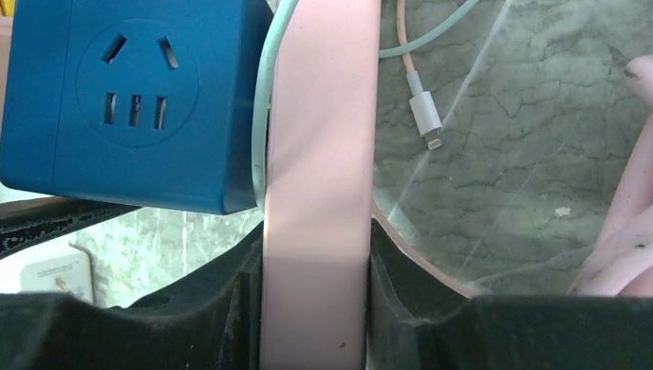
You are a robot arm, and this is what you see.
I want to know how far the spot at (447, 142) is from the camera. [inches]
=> 5.9 in
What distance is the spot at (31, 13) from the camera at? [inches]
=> 3.9 in
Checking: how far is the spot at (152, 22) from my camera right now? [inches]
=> 3.8 in
